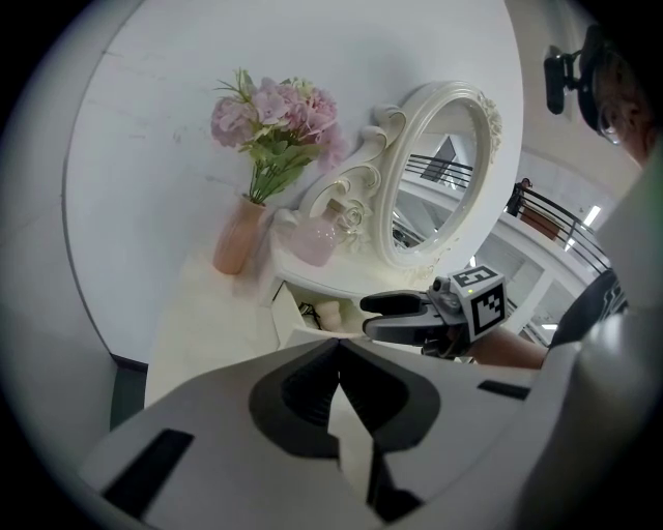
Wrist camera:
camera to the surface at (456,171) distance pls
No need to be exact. About 332 cm.
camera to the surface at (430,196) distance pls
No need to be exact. About 305 cm.
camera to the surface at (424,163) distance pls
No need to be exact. About 382 cm.
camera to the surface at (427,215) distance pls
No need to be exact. About 357 cm.
